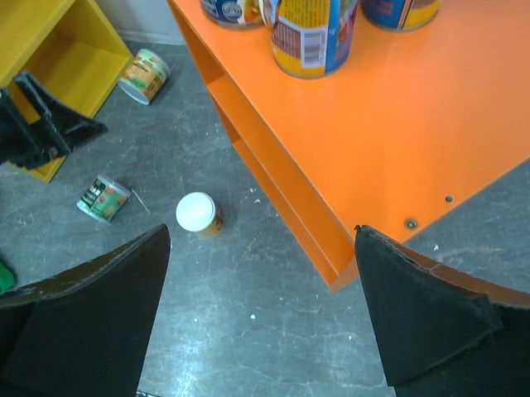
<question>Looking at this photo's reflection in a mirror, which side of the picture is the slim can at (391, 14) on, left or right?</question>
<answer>left</answer>
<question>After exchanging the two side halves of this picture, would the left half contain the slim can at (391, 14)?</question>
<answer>yes</answer>
